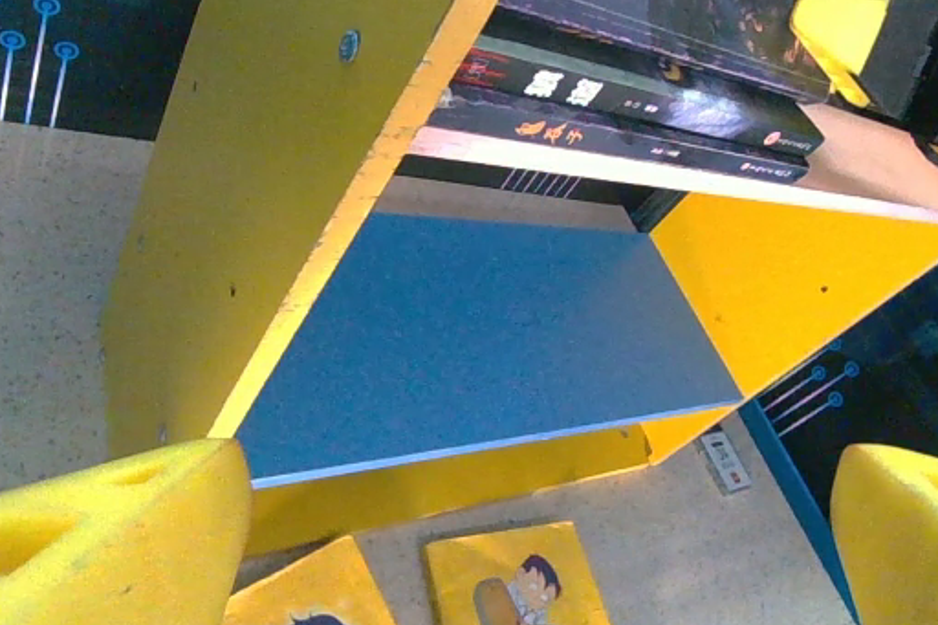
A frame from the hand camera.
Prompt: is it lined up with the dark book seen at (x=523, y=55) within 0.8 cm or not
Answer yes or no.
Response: no

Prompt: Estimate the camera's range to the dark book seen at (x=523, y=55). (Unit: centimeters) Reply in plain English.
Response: 22.0 cm from the camera.

